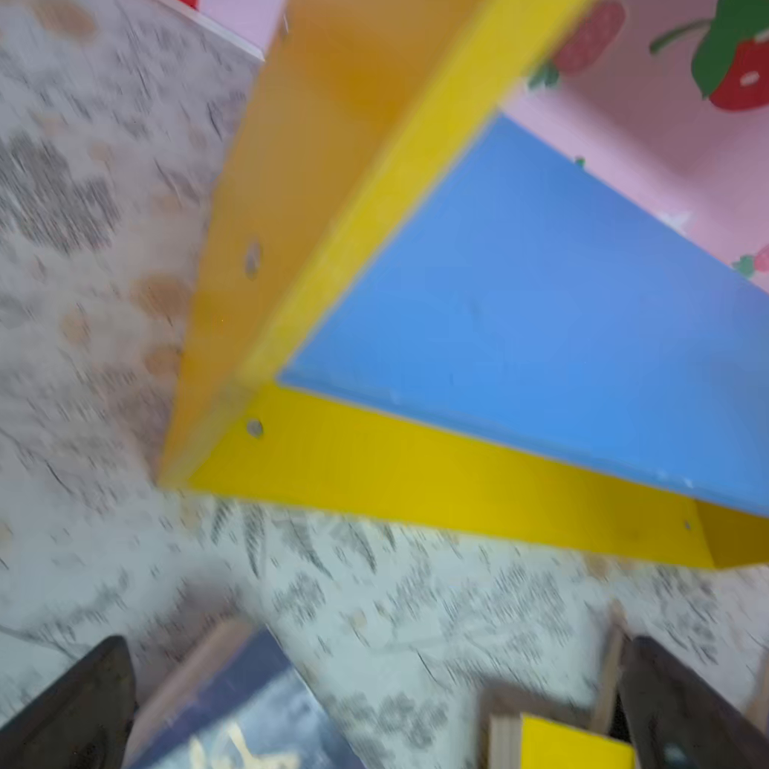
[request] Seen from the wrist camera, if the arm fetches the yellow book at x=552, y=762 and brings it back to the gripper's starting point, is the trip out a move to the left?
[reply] no
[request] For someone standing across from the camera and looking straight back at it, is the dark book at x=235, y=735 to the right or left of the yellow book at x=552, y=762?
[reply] right
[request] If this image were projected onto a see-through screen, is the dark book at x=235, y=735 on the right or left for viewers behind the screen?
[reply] right
